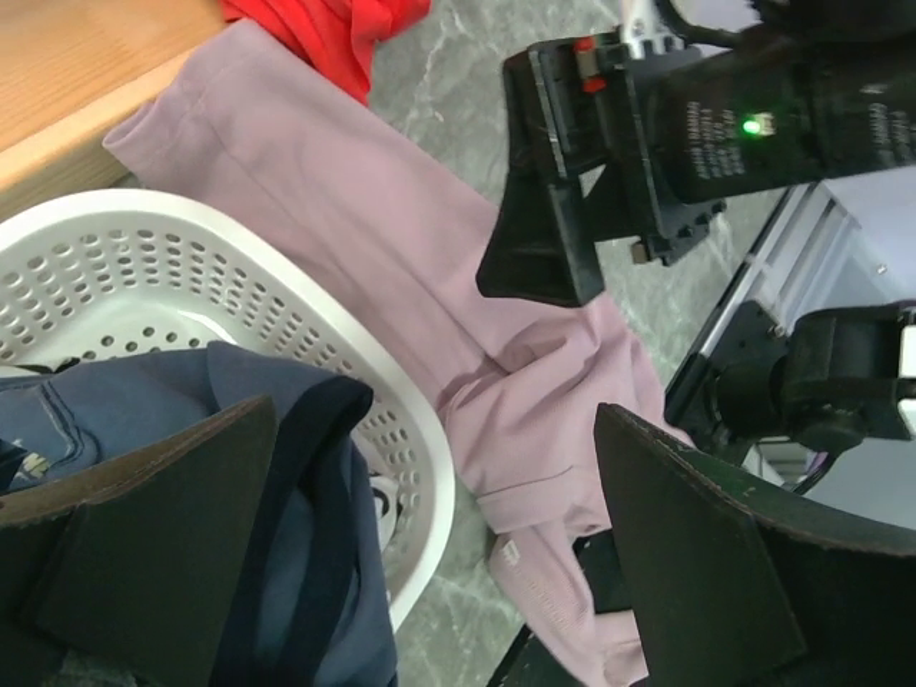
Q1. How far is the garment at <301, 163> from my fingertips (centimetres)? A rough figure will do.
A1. 25 cm.

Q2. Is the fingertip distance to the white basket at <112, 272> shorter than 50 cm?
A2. Yes.

